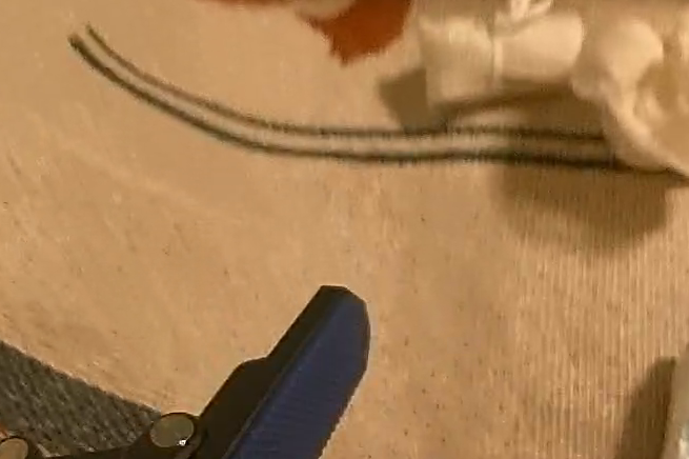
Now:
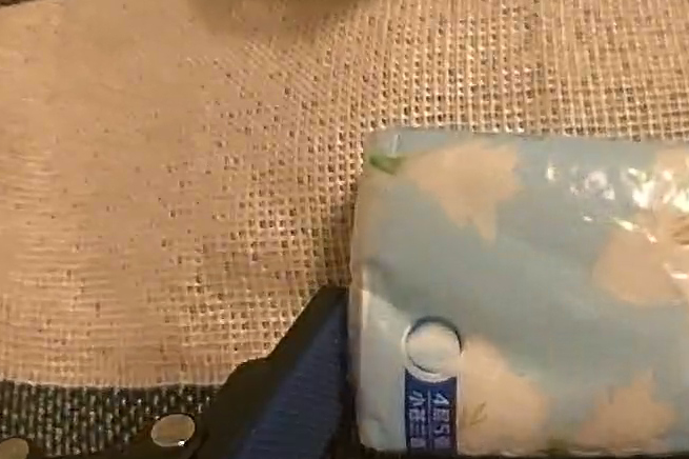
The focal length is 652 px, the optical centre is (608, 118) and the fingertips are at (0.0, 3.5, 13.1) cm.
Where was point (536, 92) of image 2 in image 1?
out of view
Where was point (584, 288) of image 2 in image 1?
out of view
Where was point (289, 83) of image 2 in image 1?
[596, 288]
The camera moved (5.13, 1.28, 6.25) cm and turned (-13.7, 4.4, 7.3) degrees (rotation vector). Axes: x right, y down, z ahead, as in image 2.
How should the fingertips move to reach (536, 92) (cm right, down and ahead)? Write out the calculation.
Match in image 1: out of view, so can't triangulate
Depth ≈ 12.8 cm
Right of the camera = (x - centre x) · depth / focal length = (536 - 608) · 12.8 / 652 = -1.4 cm
Down from the camera = (y - centre y) · depth / focal length = (92 - 118) · 12.8 / 652 = -0.5 cm
From the fingertips = (right, down, depth) - fingertips = (-1.4, -0.5, 12.8) - (0.0, 3.5, 13.1) = (-1.4, -4.0, -0.3) cm
Would the fingertips close on that exact spot? no
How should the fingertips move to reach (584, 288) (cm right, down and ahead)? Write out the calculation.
Match in image 1: out of view, so can't triangulate
Depth ≈ 9.7 cm
Right of the camera = (x - centre x) · depth / focal length = (584 - 608) · 9.7 / 652 = -0.4 cm
Down from the camera = (y - centre y) · depth / focal length = (288 - 118) · 9.7 / 652 = 2.5 cm
From the fingertips = (right, down, depth) - fingertips = (-0.4, 2.5, 9.7) - (0.0, 3.5, 13.1) = (-0.4, -1.0, -3.4) cm
Would the fingertips close on that exact spot? maybe
